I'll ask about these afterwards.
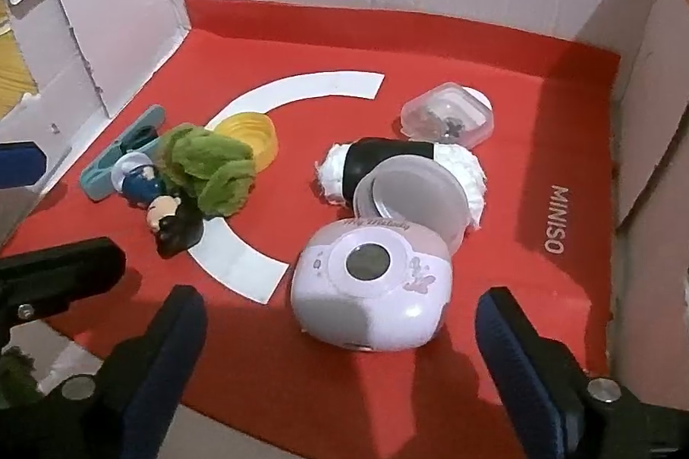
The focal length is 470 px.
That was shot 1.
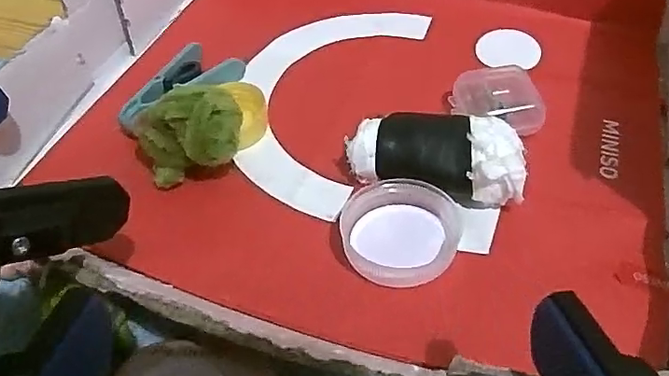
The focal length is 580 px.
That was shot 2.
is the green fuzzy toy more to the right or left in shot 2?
left

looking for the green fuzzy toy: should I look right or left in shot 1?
left

